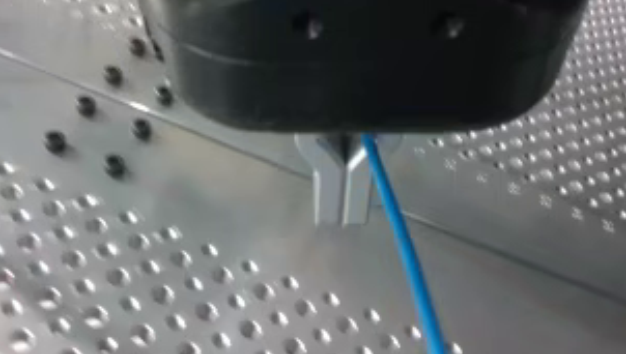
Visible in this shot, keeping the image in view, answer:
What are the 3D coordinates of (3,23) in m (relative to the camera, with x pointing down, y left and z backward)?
(-0.087, 0.175, -0.351)

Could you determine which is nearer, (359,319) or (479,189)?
(359,319)

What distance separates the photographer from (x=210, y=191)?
31.5 centimetres

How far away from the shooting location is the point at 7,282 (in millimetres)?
253

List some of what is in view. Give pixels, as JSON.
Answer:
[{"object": "blue cable", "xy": [413, 270]}]

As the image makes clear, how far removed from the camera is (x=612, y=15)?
0.584m

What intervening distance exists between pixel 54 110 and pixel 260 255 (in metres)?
0.131

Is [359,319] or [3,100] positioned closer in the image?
[359,319]

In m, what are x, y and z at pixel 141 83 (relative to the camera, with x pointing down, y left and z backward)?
(-0.052, 0.096, -0.351)

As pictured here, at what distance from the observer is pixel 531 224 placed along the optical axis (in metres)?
0.367

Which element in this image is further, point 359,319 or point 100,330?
point 359,319

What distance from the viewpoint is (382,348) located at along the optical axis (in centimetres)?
28.4

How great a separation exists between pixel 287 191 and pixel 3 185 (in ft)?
0.445

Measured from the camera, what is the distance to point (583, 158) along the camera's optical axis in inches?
16.72

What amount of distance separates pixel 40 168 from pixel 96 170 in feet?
0.082

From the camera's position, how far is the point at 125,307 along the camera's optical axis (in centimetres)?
26.2

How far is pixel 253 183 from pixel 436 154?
0.399 feet

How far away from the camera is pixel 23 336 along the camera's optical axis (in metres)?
0.240
